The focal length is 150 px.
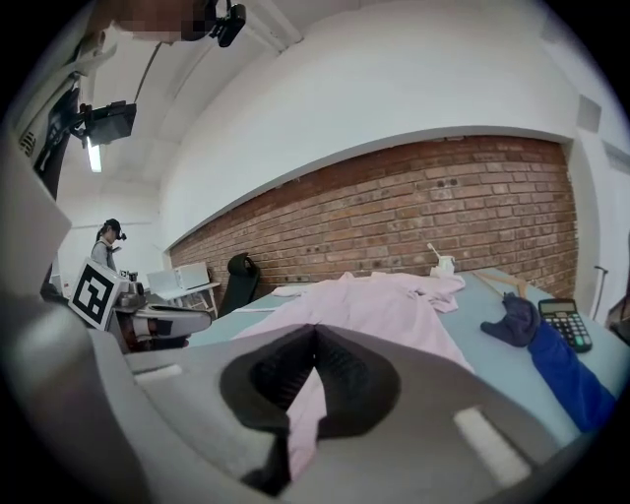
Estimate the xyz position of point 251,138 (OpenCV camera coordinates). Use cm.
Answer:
(-46.7, -80.9, 86.0)

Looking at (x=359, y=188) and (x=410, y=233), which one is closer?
(x=410, y=233)

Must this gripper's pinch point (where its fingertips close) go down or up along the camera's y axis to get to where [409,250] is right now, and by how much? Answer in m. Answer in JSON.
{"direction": "up", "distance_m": 0.056}

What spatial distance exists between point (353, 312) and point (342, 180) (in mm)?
687

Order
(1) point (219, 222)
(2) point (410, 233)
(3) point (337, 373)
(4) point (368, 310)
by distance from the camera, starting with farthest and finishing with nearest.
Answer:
(1) point (219, 222) → (2) point (410, 233) → (4) point (368, 310) → (3) point (337, 373)

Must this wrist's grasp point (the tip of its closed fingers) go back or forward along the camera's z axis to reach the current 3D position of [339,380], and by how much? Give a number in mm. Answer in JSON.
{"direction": "back", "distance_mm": 33}

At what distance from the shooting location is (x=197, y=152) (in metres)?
1.247

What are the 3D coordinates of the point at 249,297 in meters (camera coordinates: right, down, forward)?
(-0.425, 0.296, 0.869)

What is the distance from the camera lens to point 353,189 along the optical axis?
764 millimetres

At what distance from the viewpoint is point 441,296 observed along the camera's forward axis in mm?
384

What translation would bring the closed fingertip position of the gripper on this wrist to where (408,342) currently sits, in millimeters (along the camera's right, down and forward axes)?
(198, 138, 146)

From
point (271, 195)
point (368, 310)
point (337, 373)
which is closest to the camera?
point (337, 373)

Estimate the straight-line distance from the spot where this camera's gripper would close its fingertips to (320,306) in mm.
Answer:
450

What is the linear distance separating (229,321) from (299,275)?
1.757 ft

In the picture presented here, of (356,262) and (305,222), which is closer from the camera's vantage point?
(356,262)

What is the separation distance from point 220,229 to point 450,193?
1818 mm

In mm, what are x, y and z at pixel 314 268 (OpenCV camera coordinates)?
(-14, 108, 926)

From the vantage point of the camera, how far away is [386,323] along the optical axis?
34.5cm

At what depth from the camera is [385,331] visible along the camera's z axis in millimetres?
314

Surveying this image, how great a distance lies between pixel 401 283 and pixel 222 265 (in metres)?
1.578

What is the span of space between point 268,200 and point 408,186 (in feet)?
2.969

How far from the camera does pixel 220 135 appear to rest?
1.019 meters

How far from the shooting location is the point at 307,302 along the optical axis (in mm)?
581

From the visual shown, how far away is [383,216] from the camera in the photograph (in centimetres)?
71.7

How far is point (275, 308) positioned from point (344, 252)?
0.471m

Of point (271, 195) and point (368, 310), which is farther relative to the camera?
point (271, 195)

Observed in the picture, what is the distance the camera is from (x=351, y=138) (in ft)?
1.949
